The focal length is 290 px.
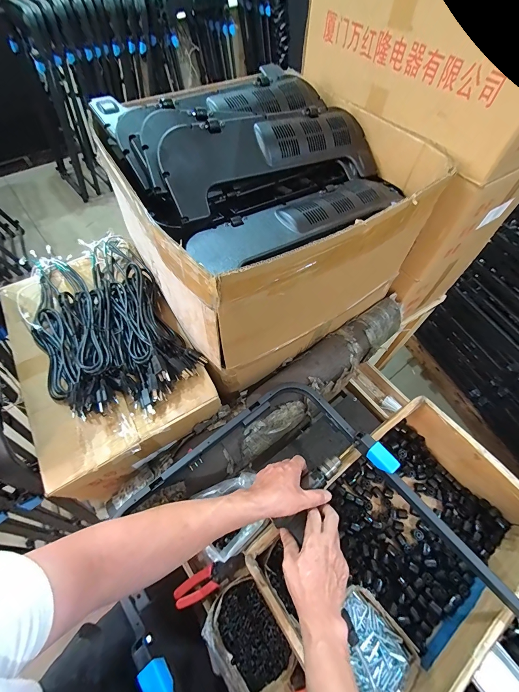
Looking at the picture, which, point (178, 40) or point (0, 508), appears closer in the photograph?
point (0, 508)

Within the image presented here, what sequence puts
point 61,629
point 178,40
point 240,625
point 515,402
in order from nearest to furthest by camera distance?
point 61,629 < point 240,625 < point 515,402 < point 178,40

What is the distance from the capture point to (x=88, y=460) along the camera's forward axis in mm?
535

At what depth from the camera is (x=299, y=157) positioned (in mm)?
605

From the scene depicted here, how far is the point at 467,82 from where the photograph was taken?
49.2cm

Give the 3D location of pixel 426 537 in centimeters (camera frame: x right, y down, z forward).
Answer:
(38.1, 43.5, 67.0)

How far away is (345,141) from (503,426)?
56.18 inches

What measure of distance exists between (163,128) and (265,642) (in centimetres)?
99.5

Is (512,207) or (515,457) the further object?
(515,457)

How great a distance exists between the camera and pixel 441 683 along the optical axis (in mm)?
464

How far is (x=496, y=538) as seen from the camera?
0.650 meters

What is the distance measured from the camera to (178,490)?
58.0cm

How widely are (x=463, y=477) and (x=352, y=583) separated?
358 mm

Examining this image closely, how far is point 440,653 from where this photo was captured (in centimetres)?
52.4

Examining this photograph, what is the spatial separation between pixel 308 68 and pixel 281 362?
0.704 meters

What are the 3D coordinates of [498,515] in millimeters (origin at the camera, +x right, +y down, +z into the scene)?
(536, 381, 661)

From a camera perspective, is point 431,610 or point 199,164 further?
point 431,610

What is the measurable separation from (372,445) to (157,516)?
387 mm

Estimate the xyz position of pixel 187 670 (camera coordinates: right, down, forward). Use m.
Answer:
(-0.128, 0.578, 0.525)

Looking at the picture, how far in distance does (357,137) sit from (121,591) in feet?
3.030

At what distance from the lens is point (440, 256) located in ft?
2.353

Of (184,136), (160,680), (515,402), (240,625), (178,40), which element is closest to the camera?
(160,680)

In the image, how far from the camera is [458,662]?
0.475 metres
